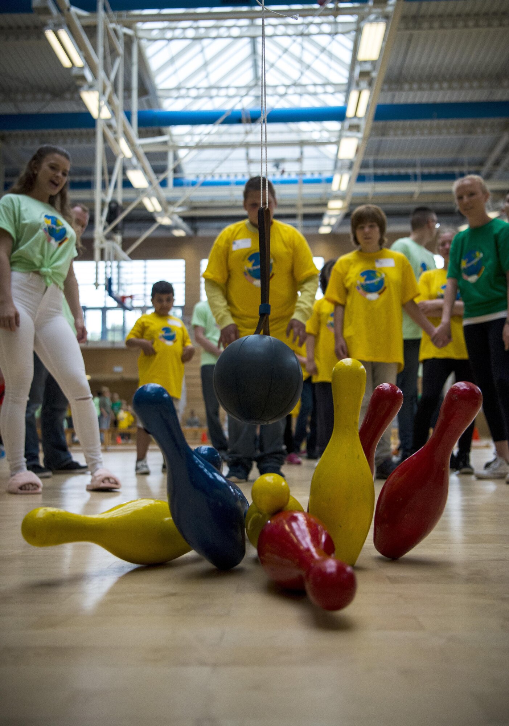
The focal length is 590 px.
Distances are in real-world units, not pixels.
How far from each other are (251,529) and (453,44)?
9778 millimetres

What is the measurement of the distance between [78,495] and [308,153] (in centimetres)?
1198

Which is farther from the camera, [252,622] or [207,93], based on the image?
[207,93]

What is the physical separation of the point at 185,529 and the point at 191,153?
12075mm

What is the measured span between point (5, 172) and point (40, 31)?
18.5ft

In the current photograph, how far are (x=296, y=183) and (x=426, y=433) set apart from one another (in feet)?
35.1

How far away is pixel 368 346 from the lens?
3.04 m

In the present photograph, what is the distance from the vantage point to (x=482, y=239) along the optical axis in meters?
3.12

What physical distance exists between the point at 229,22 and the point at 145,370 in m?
7.28

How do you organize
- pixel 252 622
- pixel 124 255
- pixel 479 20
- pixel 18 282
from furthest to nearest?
pixel 124 255 → pixel 479 20 → pixel 18 282 → pixel 252 622

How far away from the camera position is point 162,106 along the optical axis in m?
11.0

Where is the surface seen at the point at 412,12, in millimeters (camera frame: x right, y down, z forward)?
(2229, -4935, 8281)

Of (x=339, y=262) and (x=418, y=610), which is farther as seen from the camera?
(x=339, y=262)

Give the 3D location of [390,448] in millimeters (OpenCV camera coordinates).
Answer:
(741, 468, 3209)

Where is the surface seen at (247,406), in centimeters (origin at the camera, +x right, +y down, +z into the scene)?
(-2, 10, 134)

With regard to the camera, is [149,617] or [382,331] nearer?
[149,617]

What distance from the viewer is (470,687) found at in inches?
24.0

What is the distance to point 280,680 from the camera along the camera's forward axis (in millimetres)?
626

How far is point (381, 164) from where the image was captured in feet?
43.3

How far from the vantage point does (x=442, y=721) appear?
55cm

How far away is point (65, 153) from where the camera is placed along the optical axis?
108 inches

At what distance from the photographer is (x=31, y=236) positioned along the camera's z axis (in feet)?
8.54

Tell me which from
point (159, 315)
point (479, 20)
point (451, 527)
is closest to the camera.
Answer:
point (451, 527)
